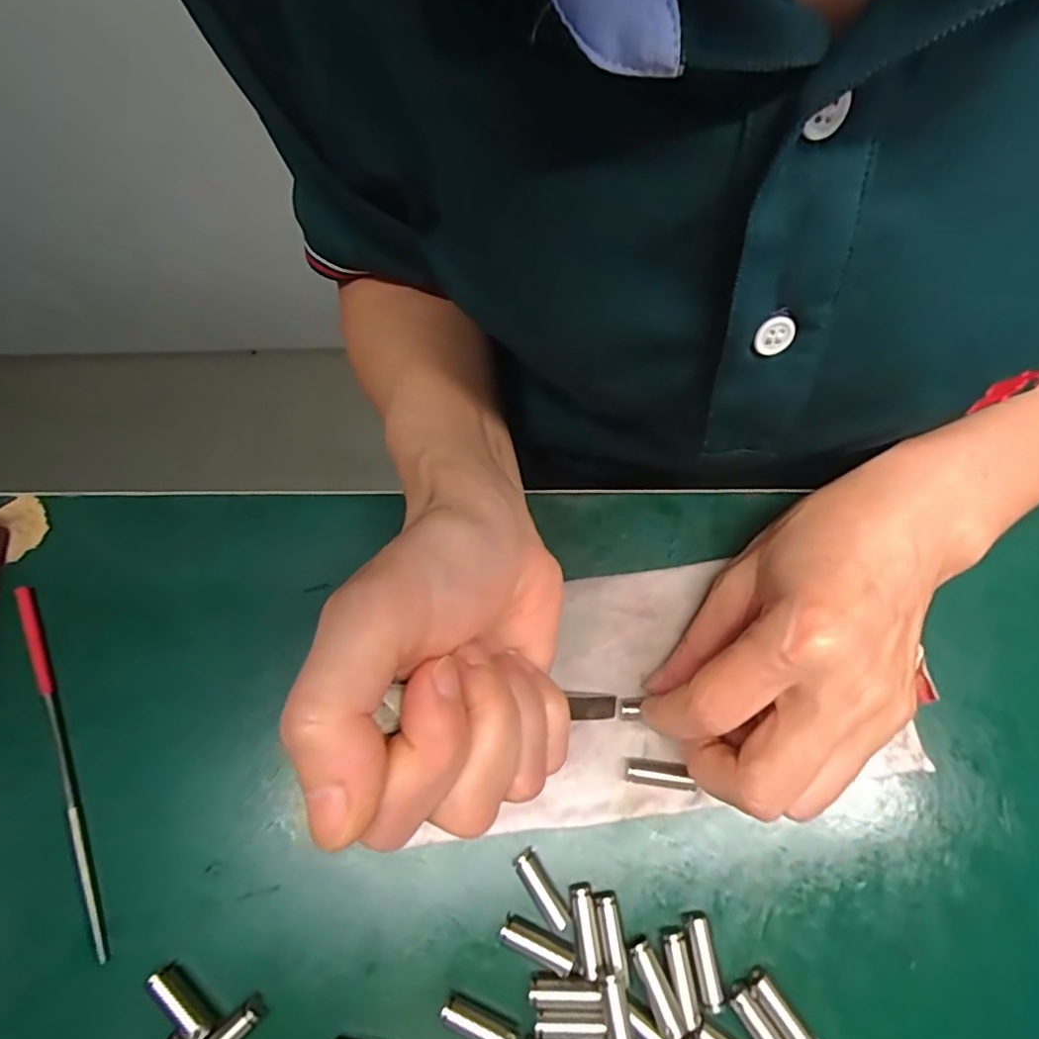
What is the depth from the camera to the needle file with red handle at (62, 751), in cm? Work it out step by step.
Edges: (24, 586), (107, 961)
Physical size across the view ≈ 13.8 cm
Size in the image = sqrt((107 - 24)^2 + (961 - 586)^2) = 384 px
Focal length ≈ 580 px
Depth = focal length * physical size / size in the image = 580 * 13.8 / 384 = 20.8 cm
